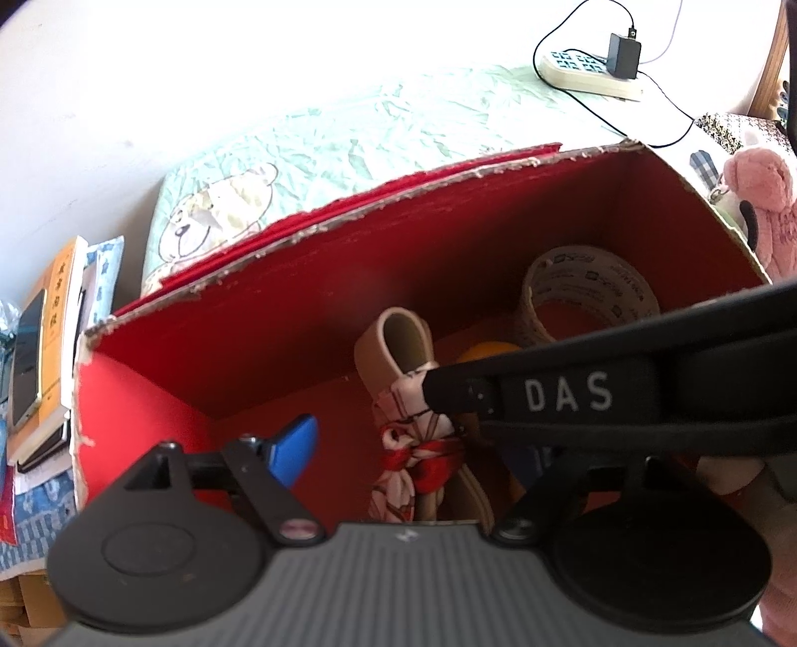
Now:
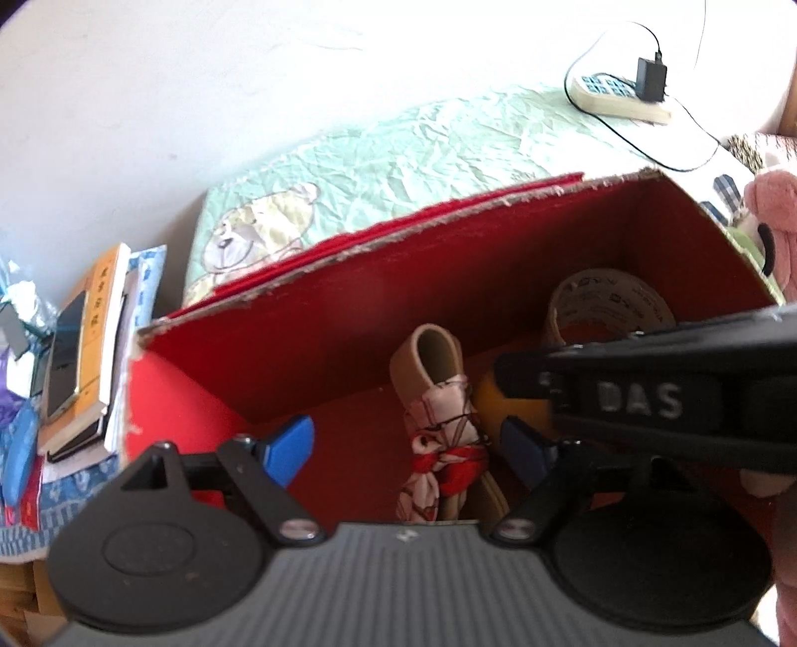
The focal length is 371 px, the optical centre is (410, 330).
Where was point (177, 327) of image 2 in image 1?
[124, 325]
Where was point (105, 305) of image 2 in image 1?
[64, 303]
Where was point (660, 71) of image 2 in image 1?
[634, 48]
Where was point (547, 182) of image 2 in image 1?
[521, 153]
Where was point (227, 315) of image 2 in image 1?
[176, 308]
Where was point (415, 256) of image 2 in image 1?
[377, 235]
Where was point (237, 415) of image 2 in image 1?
[198, 413]
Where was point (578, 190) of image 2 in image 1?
[554, 162]
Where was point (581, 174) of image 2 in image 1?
[558, 145]
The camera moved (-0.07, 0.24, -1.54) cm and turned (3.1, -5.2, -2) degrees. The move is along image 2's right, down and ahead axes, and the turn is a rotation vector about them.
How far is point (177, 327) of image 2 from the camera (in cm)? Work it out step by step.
In image 1: (124, 325)
Lens distortion: too large to triangulate
Depth ≈ 15.0 cm
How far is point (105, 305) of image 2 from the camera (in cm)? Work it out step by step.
In image 1: (64, 303)
Lens distortion: too large to triangulate
Depth ≈ 32.5 cm
